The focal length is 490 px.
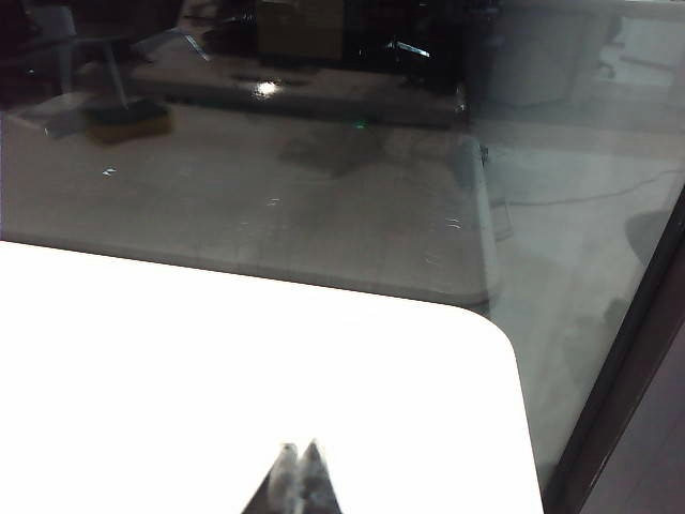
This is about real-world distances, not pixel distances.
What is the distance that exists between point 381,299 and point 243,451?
0.175 meters

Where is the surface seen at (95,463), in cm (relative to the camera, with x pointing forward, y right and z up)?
(27.9, -14.4, -11.8)

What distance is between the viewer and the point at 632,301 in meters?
0.435

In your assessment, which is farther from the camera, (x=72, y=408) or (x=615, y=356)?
(x=615, y=356)

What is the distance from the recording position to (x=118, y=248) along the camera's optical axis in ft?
1.597

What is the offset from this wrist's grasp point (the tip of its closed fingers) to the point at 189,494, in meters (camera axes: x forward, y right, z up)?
(0.171, -0.078, -0.093)

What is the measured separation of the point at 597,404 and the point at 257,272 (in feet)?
1.156

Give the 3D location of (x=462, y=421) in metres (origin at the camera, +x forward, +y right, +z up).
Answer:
(0.314, 0.073, -0.107)

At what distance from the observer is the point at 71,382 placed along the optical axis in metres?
0.324

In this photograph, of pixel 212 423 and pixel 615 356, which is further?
pixel 615 356

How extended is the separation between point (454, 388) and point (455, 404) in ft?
0.046

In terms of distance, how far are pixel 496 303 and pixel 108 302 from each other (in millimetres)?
336

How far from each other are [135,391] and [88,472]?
5.8cm

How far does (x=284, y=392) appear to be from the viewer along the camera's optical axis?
1.071 feet

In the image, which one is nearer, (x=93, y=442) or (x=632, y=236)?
(x=93, y=442)

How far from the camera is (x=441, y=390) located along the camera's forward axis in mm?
335

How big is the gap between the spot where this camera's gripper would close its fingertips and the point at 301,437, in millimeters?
217

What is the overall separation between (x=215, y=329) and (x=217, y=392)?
0.205ft

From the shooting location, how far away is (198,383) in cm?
32.9

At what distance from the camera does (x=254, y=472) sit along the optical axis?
0.279 metres

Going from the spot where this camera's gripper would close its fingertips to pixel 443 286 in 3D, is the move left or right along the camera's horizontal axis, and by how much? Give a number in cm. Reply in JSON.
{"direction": "right", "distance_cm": 9.7}

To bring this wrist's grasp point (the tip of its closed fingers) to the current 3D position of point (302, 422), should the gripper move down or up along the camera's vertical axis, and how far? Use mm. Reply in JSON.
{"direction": "down", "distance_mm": 68}

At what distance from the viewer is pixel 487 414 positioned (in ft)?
1.048

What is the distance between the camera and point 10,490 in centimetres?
26.1

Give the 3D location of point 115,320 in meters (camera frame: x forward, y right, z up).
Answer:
(0.375, -0.179, -0.050)
